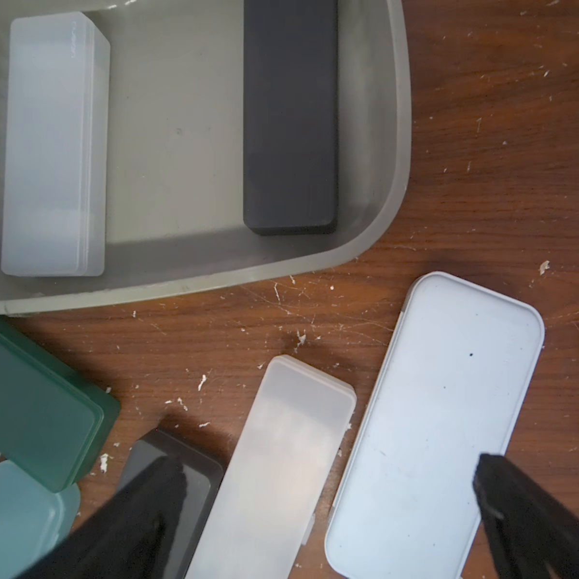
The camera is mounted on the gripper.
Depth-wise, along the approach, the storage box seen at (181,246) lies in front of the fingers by 19 cm.
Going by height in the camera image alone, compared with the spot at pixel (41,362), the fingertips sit lower.
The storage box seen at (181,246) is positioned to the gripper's left.
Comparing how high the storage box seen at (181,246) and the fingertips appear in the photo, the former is higher.
